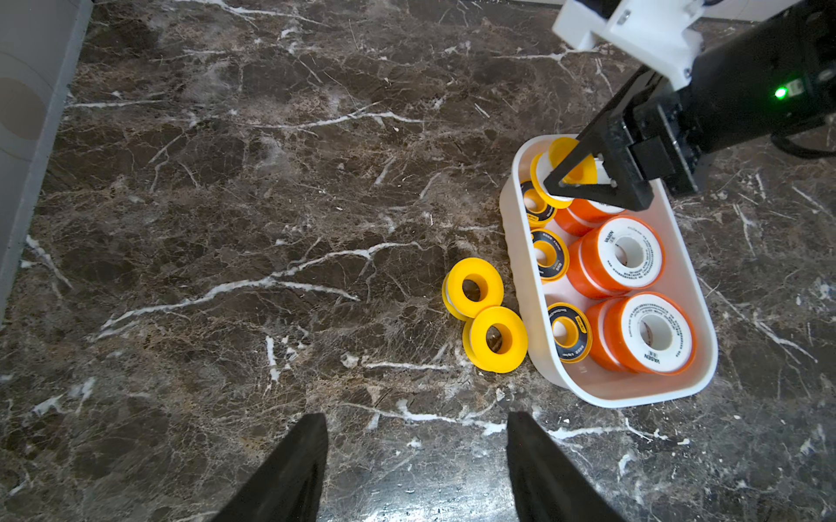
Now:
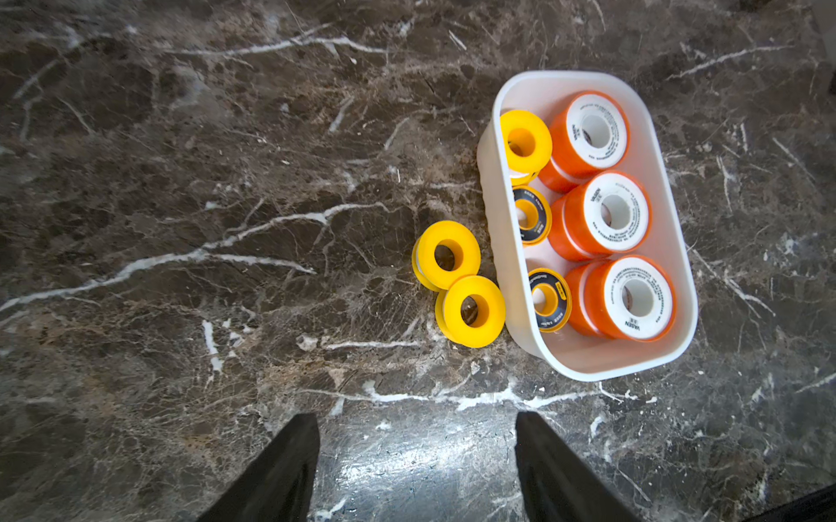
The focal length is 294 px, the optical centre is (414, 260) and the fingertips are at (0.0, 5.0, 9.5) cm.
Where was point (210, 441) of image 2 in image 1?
[264, 443]
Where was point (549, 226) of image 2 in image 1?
[567, 265]
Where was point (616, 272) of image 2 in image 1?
[632, 307]
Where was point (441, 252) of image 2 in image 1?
[468, 285]
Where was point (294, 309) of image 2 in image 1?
[340, 330]
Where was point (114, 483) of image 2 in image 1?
[185, 473]
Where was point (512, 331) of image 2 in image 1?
[535, 361]
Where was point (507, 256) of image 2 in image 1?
[527, 290]
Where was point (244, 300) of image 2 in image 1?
[300, 321]
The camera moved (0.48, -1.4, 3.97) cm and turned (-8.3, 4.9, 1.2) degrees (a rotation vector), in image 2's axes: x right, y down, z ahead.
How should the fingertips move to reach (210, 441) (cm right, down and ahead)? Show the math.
Same point in image 1: (264, 443)
Lens distortion: small
Corrected for the turn = (264, 443) rotated by (8.3, -4.9, -1.2) degrees = (247, 398)
Parallax in y = 398 − 441 = -43 px
Pixels from centre = 398 − 260 = 138 px
Depth = (focal length × move down − pixels from centre × move ahead) ÷ parallax = (294 × (-1.4) − 138 × 3.97) ÷ (-43) = (-411.6 − 547.86) ÷ (-43) = -959.46 ÷ (-43) = 22.3 cm
Right of the camera ≈ -15.5 cm
Down from the camera ≈ 12.9 cm
From the fingertips = (right, down, depth) − fingertips = (-15.5, 12.9, 22.3) − (0.0, 5.0, 9.5) = (-15.5, 7.9, 12.8) cm
If I closed now, would that point be between the fingertips? no
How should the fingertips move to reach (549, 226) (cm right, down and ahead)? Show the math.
Same point in image 1: (567, 265)
Lens distortion: small
Corrected for the turn = (567, 265) rotated by (8.3, -4.9, -1.2) degrees = (537, 220)
Parallax in x = 537 − 549 = -12 px
Pixels from centre = 537 − 414 = 123 px
Depth = (focal length × move right − pixels from centre × move ahead) ÷ parallax = (294 × 0.48 − 123 × 3.97) ÷ (-12) = (141.12 − 488.31) ÷ (-12) = -347.19 ÷ (-12) = 28.9 cm
Right of the camera ≈ 13.3 cm
Down from the camera ≈ -3.1 cm
From the fingertips = (right, down, depth) − fingertips = (13.3, -3.1, 28.9) − (0.0, 5.0, 9.5) = (13.3, -8.1, 19.4) cm
If I closed now, would that point be between the fingertips? no
